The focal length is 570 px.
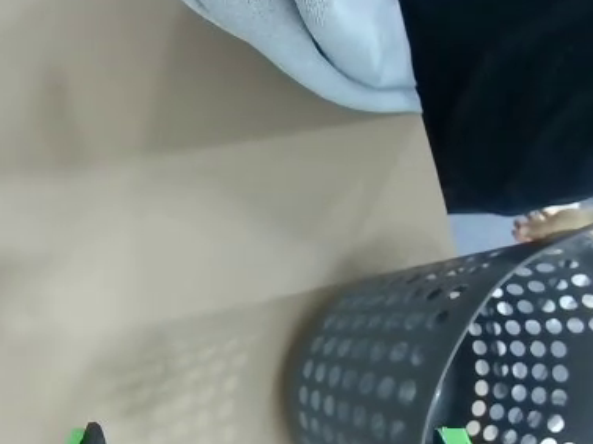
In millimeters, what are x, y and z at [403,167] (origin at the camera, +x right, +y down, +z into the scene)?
(104, -54, 545)

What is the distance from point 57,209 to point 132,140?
7.6 cm

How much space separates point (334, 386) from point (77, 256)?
20.4 cm

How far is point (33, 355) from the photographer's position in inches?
13.95

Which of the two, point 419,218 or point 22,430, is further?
point 419,218

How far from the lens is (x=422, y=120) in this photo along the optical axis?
564mm

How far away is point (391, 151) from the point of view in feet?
1.760

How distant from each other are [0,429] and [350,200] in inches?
13.52

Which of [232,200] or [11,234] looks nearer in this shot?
[11,234]

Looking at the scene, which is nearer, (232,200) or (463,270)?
(463,270)

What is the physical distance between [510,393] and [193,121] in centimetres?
36.7

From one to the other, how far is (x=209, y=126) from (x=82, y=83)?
0.105 m

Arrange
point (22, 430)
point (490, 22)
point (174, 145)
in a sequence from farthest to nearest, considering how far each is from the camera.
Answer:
point (490, 22)
point (174, 145)
point (22, 430)

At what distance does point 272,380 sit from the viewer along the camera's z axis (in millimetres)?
452

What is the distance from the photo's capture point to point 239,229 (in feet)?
1.465

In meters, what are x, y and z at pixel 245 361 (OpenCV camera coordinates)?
(-0.040, 0.110, 0.439)

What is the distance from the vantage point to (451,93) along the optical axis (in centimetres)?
57.1

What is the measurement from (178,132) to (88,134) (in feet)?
0.228

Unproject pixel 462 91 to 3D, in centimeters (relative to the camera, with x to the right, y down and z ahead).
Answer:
(17.0, -13.6, 56.0)

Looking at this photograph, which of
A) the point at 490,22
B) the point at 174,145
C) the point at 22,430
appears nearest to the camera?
the point at 22,430

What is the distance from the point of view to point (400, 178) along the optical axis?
541 millimetres

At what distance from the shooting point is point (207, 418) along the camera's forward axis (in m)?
0.418

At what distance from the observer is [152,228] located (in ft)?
1.341
